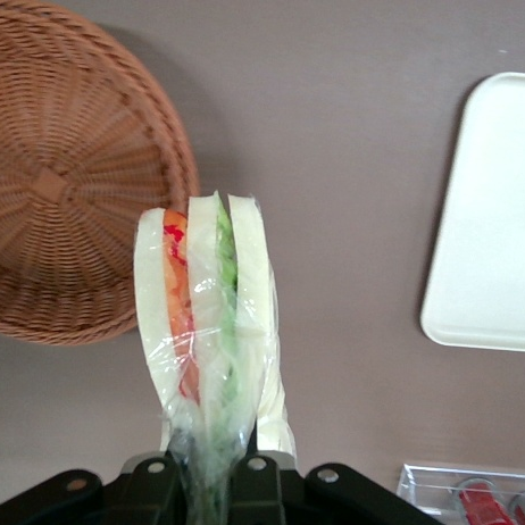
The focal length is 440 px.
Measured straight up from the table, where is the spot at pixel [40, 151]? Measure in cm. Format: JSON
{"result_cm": 2.1}

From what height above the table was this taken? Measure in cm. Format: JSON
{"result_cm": 42.7}

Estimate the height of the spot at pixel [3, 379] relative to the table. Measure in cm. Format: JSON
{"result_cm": 0.0}

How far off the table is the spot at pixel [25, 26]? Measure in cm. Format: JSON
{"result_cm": 4.8}

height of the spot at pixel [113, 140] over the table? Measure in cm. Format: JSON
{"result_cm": 1.9}

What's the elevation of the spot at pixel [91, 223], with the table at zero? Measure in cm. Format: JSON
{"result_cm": 1.8}

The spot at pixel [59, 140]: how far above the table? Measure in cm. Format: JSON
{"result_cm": 2.3}

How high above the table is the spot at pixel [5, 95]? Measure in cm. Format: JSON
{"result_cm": 1.9}

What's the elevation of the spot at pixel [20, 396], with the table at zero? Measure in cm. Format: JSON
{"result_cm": 0.0}

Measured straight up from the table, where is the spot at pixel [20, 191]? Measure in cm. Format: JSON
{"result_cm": 1.7}

